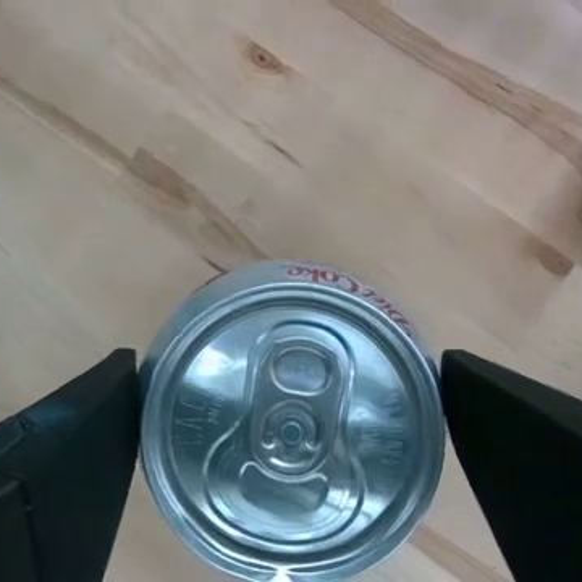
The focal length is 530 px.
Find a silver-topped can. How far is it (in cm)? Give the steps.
Location: (295, 427)
Edges: (143, 421), (443, 421)
Apparent span = 443 - 143 = 300 px
Real span ≈ 5.6 cm
Distance from the camera = focal length * real span / apparent span = 530 * 5.6 / 300 = 9.9 cm
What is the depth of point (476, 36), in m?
0.218
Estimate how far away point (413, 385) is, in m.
0.098
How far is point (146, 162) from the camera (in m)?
0.222
